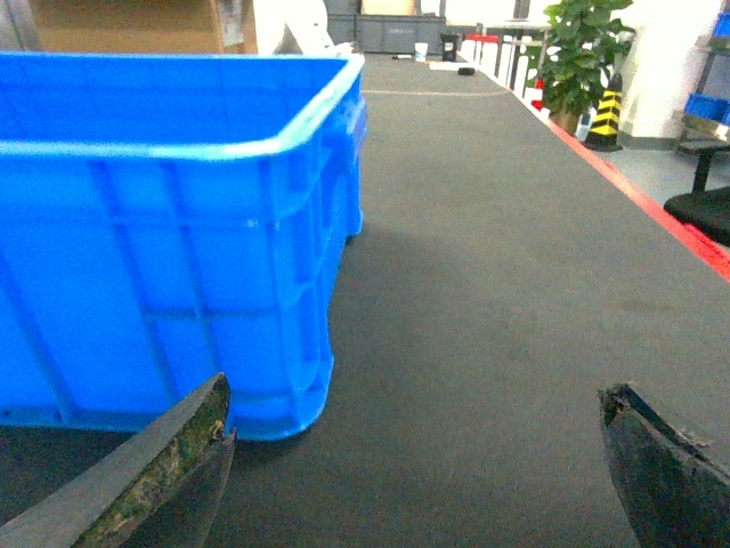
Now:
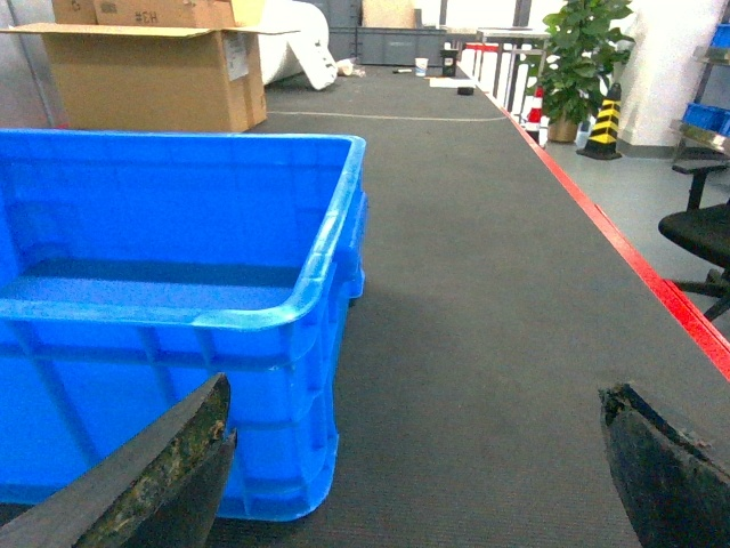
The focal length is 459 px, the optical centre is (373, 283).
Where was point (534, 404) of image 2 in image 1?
[551, 332]
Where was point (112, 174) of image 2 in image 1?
[88, 101]
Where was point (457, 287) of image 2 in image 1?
[463, 229]
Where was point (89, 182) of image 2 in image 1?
[64, 110]
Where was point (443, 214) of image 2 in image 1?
[445, 169]
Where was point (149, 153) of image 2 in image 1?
[129, 76]
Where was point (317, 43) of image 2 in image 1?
[316, 24]
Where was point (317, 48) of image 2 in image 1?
[316, 28]
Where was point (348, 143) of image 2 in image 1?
[344, 62]
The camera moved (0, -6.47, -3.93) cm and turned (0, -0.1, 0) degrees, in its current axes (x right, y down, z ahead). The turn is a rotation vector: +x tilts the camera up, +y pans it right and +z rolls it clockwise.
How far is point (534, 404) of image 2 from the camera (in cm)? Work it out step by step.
Same point in image 1: (551, 332)
Lens distortion: small
Corrected for the turn = (551, 332) rotated by (0, 0.1, 0) degrees = (552, 332)
Shift in y = 332 - 404 = -72 px
Pixels from centre = 332 - 283 = 49 px
Depth = (focal length * move down - pixels from centre * move ahead) / shift = (459 * (-6.47) - 49 * (-3.93)) / (-72) = (-2969.73 - (-192.57)) / (-72) = -2777.16 / (-72) = 38.6 cm
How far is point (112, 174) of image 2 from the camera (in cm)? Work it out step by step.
Same point in image 1: (88, 101)
Lens distortion: small
Corrected for the turn = (88, 101) rotated by (0, 0.1, 0) degrees = (89, 101)
Shift in y = 101 - 174 = -73 px
Pixels from centre = 101 - 283 = -182 px
Depth = (focal length * move down - pixels from centre * move ahead) / shift = (459 * (-6.47) - (-182) * (-3.93)) / (-73) = (-2969.73 - 715.26) / (-73) = -3684.99 / (-73) = 50.5 cm
